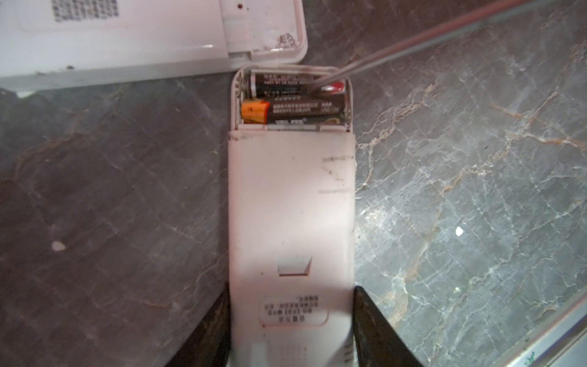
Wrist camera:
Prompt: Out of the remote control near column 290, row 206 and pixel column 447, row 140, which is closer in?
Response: Weighing the remote control near column 290, row 206 against pixel column 447, row 140 for camera distance, the nearer is the remote control near column 290, row 206.

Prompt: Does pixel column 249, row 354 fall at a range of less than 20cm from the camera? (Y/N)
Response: Y.

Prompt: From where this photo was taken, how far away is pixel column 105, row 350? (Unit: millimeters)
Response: The camera sees pixel column 105, row 350 at a depth of 91mm.

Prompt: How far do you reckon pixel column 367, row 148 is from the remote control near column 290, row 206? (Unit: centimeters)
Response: A string stretched from pixel column 367, row 148 to the remote control near column 290, row 206 would measure 5.3cm.

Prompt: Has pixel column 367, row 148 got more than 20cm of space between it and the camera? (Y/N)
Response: N.

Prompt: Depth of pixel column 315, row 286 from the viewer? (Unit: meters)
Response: In camera coordinates, pixel column 315, row 286 has a depth of 0.085m.

